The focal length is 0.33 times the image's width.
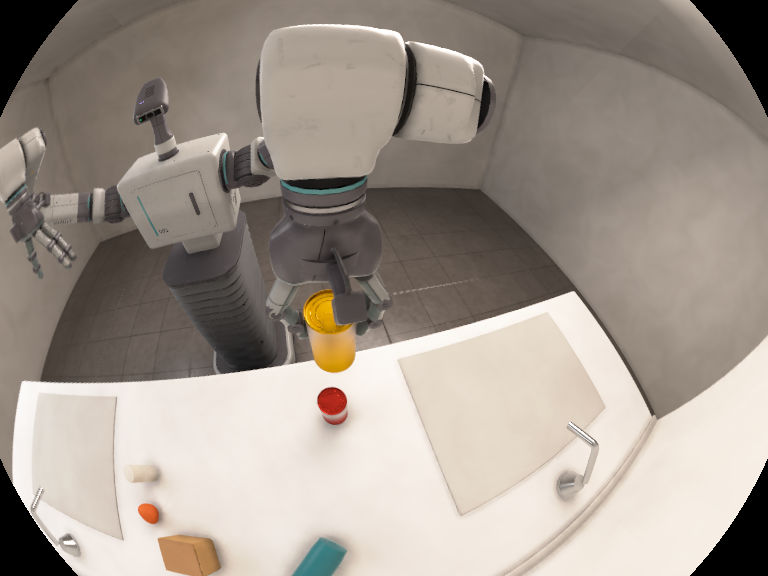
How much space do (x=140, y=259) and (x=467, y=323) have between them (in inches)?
131.93

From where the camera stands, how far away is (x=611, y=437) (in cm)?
46.5

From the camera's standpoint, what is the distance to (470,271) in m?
2.25

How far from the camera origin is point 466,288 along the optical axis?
6.852ft

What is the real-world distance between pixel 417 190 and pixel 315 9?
8.653ft

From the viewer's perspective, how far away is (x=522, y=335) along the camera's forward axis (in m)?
0.71

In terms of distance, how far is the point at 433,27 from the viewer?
5.509ft

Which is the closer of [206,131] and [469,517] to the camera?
[469,517]

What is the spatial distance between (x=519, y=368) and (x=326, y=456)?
555 millimetres

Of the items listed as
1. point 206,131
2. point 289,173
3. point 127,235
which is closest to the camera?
point 289,173

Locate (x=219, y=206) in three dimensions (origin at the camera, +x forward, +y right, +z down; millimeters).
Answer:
(596, -473, -234)

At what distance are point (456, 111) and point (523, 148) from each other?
353.3 centimetres

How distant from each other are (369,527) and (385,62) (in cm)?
63.6

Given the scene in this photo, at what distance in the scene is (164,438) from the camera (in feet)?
1.21

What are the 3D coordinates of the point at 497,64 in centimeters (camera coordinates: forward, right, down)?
(211.5, 145.9, -287.3)

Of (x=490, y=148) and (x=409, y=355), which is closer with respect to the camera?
(x=409, y=355)

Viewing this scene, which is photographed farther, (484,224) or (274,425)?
(484,224)

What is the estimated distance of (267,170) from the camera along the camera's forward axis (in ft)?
1.81

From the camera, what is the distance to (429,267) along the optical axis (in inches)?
87.01

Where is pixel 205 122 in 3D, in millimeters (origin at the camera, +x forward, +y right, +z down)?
(1790, -1879, -1742)

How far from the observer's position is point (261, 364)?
115.0 cm

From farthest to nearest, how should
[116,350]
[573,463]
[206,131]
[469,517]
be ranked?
[206,131] > [116,350] > [573,463] > [469,517]

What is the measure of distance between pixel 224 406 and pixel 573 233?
10.525 ft
